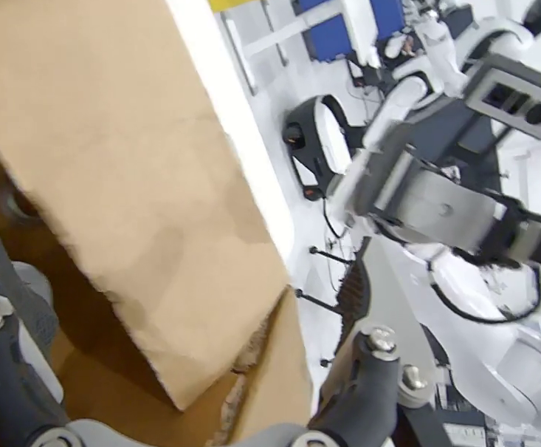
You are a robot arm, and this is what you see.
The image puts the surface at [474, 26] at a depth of 2.063 meters.
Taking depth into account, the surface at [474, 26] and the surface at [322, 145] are 0.954 meters apart.
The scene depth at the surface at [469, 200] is 0.266 meters.
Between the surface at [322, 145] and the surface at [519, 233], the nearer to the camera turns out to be the surface at [519, 233].
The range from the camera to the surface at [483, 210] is 0.264 meters.
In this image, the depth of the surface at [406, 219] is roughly 0.271 meters.
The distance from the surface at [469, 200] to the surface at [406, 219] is 0.040 meters.
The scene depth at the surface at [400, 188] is 0.258 meters.
